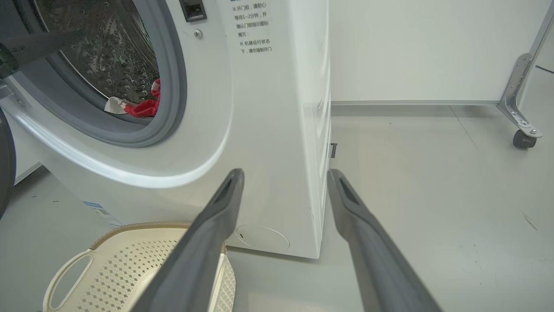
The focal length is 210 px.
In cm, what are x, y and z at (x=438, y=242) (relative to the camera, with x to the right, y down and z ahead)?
(34.1, 15.2, 44.4)

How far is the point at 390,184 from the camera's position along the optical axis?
582 millimetres

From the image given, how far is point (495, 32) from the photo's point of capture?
1.782 feet

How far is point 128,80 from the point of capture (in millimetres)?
378

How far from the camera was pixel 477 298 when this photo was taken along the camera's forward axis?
0.358 metres

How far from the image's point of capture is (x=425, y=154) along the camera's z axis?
0.645m

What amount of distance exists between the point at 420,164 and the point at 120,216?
808 mm

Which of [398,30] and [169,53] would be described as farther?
[398,30]

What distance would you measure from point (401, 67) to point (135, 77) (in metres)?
0.725

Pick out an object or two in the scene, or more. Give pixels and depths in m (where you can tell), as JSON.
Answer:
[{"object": "grey skirting strip", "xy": [411, 102], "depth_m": 0.737}, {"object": "dark caster", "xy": [523, 139]}, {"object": "plain white wall", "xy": [411, 47], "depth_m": 0.623}]

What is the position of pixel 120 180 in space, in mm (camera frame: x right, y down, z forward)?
(-291, 18, 395)

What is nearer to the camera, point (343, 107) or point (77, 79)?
point (77, 79)

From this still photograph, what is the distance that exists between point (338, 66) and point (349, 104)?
0.474 ft

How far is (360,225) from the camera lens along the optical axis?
8.4 cm

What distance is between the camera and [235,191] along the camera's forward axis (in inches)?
3.88

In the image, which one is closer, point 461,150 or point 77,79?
point 77,79

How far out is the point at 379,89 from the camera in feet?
2.395

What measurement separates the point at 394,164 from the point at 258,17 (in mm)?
595
